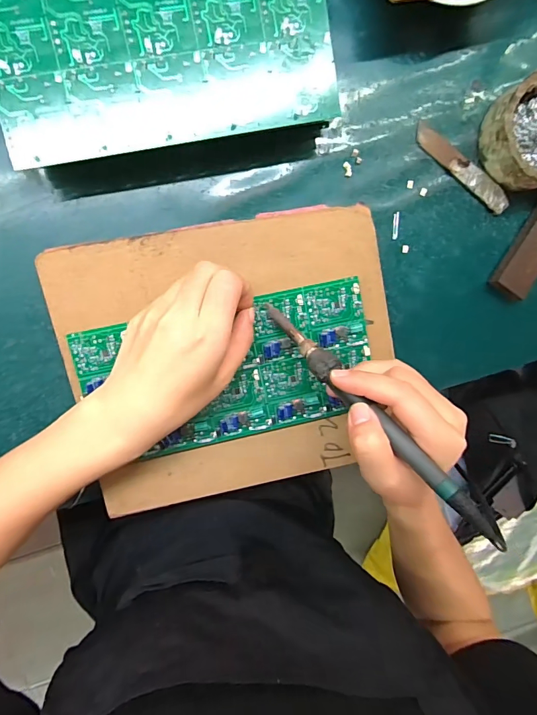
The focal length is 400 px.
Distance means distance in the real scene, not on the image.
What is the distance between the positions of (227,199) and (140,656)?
0.318 m

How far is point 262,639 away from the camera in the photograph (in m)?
0.259

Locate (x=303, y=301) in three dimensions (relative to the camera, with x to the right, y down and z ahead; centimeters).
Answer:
(2.8, -4.4, 31.0)

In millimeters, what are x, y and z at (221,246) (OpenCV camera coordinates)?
(-37, -86, 309)

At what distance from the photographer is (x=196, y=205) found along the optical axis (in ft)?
1.040

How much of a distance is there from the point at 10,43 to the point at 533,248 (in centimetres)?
41.3

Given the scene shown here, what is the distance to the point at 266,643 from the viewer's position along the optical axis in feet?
0.838

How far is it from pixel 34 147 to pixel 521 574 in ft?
3.484

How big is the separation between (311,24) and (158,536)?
0.472 metres

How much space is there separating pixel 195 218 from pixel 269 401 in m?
0.158

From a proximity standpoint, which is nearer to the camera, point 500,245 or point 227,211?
point 227,211

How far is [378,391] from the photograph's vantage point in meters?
0.243

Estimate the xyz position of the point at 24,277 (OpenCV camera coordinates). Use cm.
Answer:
(-19.2, -6.3, 31.4)

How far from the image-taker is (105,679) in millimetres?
231

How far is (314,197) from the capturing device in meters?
0.327

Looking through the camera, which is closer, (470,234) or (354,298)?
(354,298)

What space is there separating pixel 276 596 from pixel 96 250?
0.965ft

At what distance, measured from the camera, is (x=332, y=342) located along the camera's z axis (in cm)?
31.2

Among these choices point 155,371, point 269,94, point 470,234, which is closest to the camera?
point 155,371

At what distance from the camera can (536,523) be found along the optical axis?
0.854 meters

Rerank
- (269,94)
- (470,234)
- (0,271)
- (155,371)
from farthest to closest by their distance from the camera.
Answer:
(470,234) > (0,271) > (269,94) > (155,371)

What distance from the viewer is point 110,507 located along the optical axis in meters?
0.326

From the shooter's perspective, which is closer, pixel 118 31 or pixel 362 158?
pixel 118 31
